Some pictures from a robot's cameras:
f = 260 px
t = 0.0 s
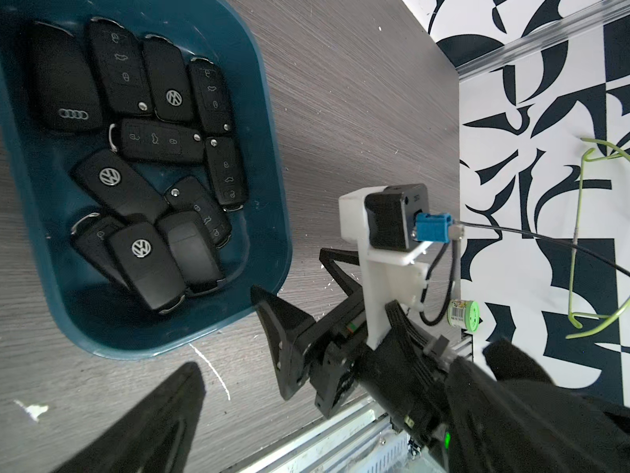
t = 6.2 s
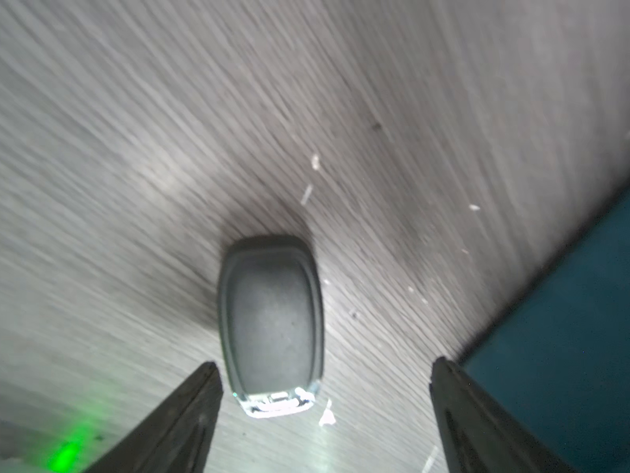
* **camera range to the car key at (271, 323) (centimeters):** 8.9
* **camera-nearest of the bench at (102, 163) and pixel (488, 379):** bench at (102, 163)
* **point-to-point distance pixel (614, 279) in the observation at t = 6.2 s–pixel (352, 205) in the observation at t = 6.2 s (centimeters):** 11.3
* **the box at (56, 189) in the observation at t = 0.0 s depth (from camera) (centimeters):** 18.5
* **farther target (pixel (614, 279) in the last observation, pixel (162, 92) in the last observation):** pixel (614, 279) in the last observation
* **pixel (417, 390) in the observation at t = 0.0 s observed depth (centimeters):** 15.5
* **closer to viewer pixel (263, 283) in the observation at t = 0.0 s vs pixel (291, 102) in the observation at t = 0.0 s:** pixel (263, 283) in the observation at t = 0.0 s
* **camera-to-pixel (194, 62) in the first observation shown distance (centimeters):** 24.3
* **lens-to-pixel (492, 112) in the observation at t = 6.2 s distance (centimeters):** 8.7
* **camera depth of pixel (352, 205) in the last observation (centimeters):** 9.3
